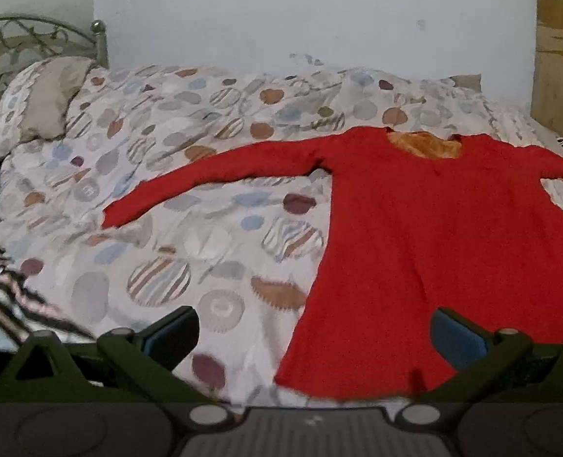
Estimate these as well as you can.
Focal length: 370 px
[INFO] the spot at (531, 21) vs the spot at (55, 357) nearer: the spot at (55, 357)
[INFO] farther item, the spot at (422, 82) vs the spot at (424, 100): the spot at (422, 82)
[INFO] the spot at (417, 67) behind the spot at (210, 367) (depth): 116 cm
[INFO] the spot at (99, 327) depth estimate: 38 cm
